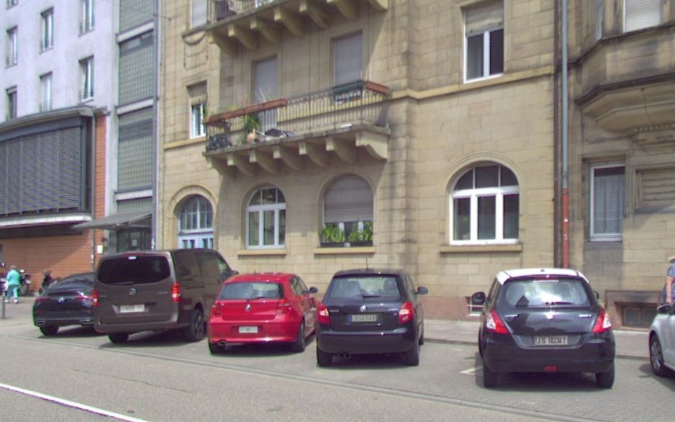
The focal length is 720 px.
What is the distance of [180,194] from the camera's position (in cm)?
2464

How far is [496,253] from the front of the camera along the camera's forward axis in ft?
52.4

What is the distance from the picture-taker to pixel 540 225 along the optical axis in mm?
15252

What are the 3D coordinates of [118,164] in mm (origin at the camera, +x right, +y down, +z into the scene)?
(-8470, -1727, 28457)

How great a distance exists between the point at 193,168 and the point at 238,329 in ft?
41.8

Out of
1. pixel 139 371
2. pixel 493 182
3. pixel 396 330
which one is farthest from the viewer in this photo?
pixel 493 182

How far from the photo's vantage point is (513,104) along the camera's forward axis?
52.3ft

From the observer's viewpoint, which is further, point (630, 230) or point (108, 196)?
point (108, 196)

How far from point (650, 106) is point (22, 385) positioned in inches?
444

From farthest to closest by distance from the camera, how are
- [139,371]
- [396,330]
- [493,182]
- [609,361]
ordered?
1. [493,182]
2. [139,371]
3. [396,330]
4. [609,361]

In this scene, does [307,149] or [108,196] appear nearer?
[307,149]

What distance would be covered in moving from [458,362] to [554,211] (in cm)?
499

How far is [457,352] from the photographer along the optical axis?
12.6 m

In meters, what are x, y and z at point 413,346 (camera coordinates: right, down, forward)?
(1.16, 1.98, 10.66)

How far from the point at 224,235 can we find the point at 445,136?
8.26 metres

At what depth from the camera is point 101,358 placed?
1329 cm

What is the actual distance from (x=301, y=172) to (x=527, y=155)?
6732mm

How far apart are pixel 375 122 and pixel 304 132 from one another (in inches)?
102

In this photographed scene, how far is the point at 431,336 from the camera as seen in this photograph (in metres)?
14.3

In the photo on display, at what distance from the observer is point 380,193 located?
17.9 m

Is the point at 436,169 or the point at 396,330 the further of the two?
the point at 436,169

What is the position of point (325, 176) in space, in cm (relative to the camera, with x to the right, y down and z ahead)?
(-29, -88, 1934)

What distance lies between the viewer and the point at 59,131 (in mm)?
29606
